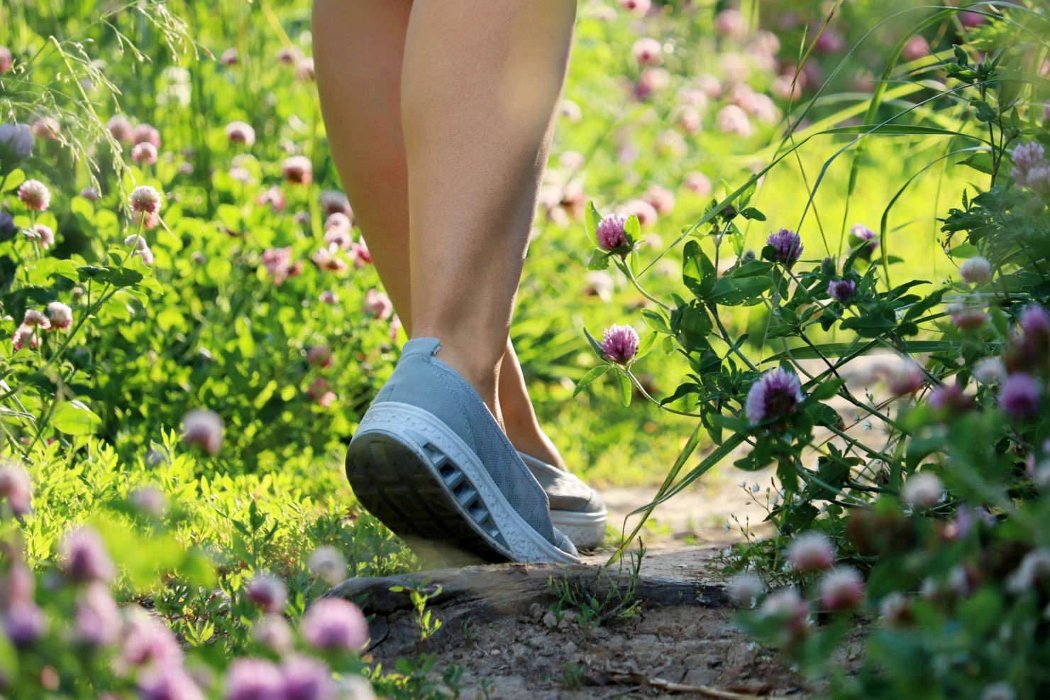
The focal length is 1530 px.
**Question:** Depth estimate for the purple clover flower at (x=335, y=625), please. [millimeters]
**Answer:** 671 mm.

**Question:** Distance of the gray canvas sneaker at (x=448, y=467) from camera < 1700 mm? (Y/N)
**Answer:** Y.

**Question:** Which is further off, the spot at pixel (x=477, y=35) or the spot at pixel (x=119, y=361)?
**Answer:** The spot at pixel (x=119, y=361).

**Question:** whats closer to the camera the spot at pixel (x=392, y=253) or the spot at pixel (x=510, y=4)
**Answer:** The spot at pixel (x=510, y=4).

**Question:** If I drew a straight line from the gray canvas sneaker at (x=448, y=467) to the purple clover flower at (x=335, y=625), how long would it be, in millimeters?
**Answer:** 314 mm.

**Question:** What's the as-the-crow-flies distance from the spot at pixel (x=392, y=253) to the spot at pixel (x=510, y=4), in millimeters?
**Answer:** 257 mm.

